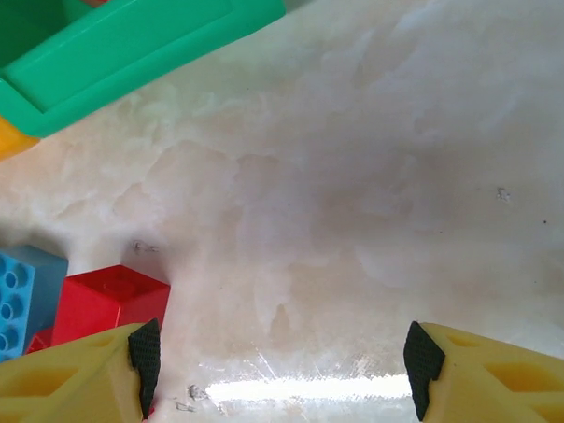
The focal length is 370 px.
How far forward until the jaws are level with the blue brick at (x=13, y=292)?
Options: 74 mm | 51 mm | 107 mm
74 mm
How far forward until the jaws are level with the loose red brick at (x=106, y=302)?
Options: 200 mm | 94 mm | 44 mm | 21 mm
44 mm
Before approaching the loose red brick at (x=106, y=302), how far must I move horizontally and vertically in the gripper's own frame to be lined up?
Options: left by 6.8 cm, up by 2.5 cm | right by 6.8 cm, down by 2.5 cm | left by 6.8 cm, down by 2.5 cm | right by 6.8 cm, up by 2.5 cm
left by 6.8 cm, down by 2.5 cm
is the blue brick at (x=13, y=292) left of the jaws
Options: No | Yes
Yes
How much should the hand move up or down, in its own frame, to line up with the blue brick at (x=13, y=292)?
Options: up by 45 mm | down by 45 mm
down by 45 mm
